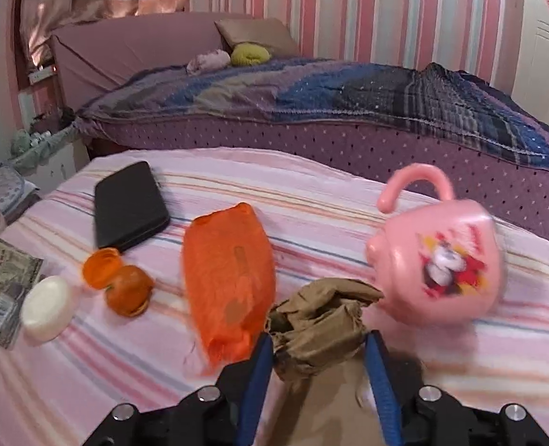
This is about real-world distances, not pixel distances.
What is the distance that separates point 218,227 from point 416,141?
565 millimetres

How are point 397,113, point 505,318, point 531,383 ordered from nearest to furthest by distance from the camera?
point 531,383
point 505,318
point 397,113

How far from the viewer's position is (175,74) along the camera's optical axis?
142.0 centimetres

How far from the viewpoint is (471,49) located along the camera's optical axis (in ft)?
5.67

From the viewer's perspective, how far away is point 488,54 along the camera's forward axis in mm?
1667

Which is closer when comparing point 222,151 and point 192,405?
point 192,405

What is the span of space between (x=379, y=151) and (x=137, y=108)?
2.999 ft

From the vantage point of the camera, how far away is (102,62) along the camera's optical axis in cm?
129.7

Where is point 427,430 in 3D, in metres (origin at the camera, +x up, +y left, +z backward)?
(-0.050, -0.036, -0.051)

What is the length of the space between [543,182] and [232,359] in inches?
29.54

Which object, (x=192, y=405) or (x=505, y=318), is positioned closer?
(x=192, y=405)

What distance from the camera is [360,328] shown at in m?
0.11

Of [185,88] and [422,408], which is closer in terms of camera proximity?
[422,408]

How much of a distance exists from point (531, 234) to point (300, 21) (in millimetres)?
2828

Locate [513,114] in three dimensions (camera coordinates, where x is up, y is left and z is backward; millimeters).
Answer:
(431, -821, -745)

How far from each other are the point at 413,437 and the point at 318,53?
9.466 feet

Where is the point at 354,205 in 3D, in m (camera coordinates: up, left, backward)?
(0.016, -0.071, -0.258)

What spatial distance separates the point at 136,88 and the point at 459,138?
4.453ft

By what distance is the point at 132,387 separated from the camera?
144mm

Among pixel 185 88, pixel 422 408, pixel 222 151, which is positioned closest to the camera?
pixel 422 408

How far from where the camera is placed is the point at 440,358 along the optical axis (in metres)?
0.14

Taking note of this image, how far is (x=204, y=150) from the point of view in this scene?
1.213ft

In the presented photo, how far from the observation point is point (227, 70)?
135.6 cm
